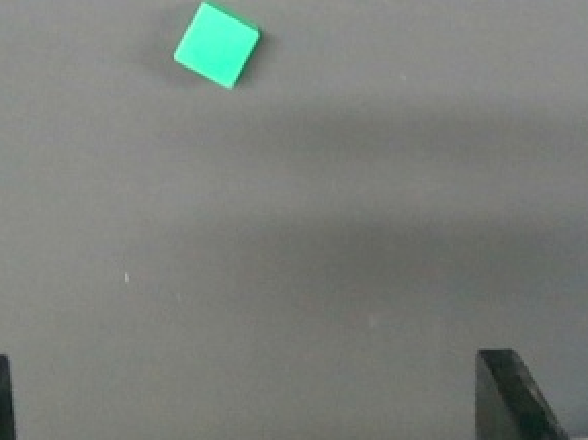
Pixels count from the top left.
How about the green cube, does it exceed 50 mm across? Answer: No
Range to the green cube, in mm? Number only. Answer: 437
